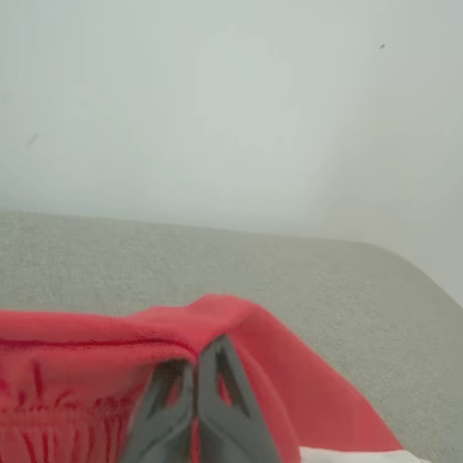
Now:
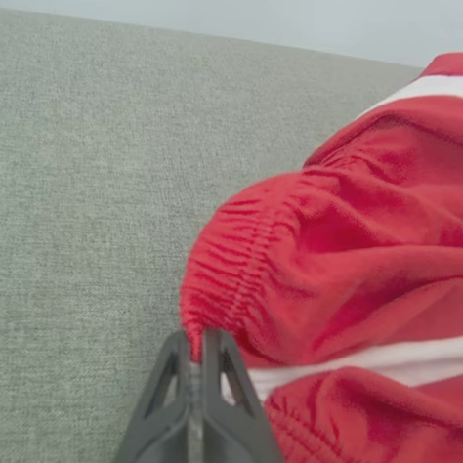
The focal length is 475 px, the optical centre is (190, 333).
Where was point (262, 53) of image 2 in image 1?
out of view
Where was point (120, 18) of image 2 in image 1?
out of view
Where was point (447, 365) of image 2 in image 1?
out of view
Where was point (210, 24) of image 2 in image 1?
out of view
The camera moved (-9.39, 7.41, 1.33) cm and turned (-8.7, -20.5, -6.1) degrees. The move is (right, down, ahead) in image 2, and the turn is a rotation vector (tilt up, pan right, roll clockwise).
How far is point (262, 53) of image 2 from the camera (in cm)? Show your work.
Same point in image 1: out of view, so can't triangulate
Estimated depth ≈ 31.6 cm
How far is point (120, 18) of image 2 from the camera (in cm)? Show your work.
Same point in image 1: out of view, so can't triangulate
Estimated depth ≈ 46.6 cm
